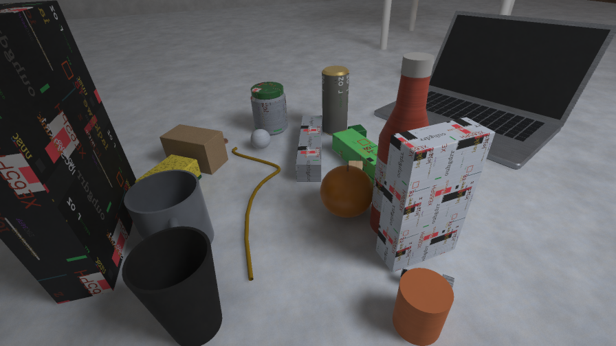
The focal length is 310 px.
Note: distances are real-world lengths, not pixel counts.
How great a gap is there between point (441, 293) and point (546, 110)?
58.0cm

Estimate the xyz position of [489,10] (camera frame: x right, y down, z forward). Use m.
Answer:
(1.092, -0.981, 1.871)

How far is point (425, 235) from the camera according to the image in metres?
0.356

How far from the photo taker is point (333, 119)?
635 millimetres

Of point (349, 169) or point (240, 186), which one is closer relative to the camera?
point (349, 169)

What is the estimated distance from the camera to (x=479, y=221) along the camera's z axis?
439 mm

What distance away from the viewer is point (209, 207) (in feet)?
1.590

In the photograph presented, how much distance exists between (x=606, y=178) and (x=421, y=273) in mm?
437

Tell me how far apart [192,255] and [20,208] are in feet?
0.512

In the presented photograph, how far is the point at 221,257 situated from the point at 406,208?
24.2 cm

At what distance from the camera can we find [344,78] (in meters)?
0.591

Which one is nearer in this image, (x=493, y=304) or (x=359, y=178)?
(x=493, y=304)

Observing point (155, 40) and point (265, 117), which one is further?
point (155, 40)

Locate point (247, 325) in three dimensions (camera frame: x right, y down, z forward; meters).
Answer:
(-0.064, 0.161, 0.328)

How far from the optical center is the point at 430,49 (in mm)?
1195

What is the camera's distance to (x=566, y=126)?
0.656 meters

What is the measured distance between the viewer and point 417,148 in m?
0.281

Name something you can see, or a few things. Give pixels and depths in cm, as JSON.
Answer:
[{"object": "laptop", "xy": [513, 77], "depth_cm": 69.4}, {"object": "box", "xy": [196, 146], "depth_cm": 52.9}, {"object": "ball", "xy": [260, 139], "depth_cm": 60.0}, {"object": "cylinder", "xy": [421, 306], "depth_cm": 27.6}]
